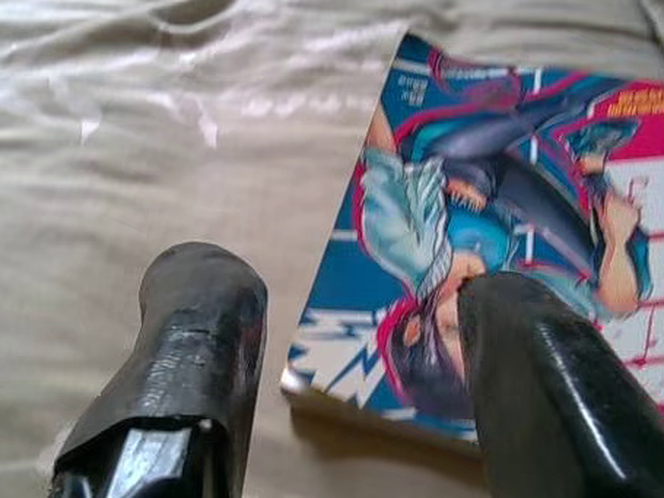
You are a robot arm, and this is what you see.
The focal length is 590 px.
What's the camera's distance to the comic book located at <552, 249> (inches)? 9 in
Kindly provide the distance between the comic book located at <552, 249> and the spot at pixel <600, 78>. Use inches. 5 in
Camera-to-spot at pixel <600, 78> range (inches)? 12 in
